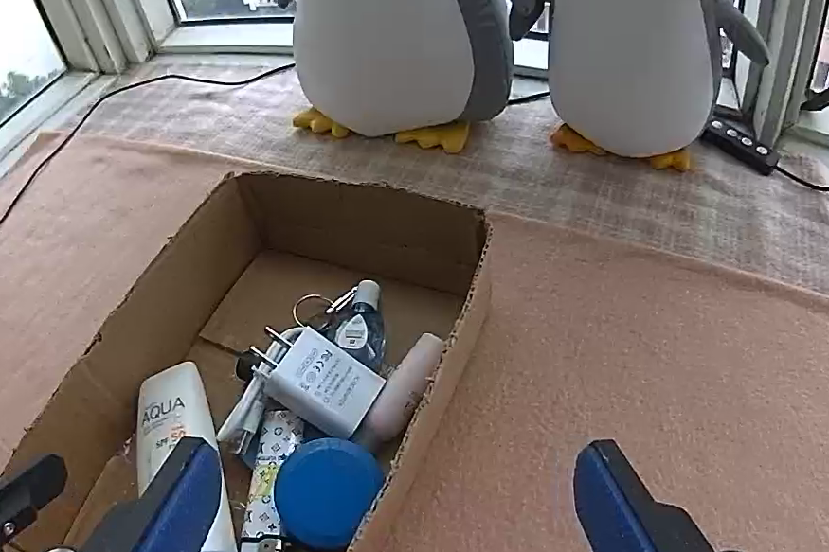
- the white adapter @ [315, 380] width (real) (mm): 47
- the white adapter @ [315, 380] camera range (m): 0.263
